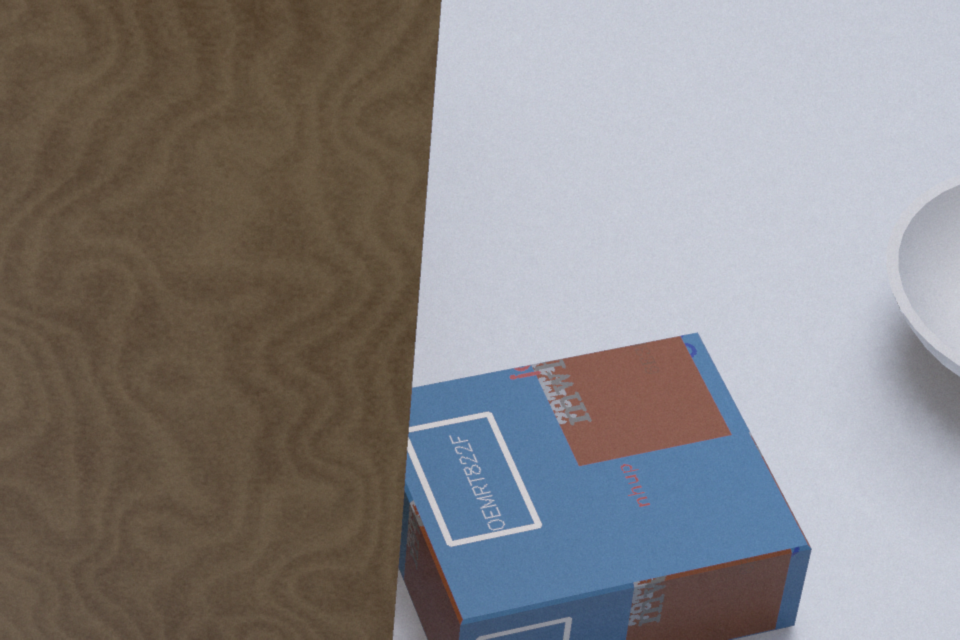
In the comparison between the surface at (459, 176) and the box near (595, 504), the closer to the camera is the box near (595, 504).
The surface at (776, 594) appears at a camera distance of 680 millimeters.
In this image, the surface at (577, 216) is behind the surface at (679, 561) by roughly 119 millimeters.
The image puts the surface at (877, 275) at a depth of 777 millimeters.
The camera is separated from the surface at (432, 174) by 792 millimeters.
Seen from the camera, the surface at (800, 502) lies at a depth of 719 millimeters.
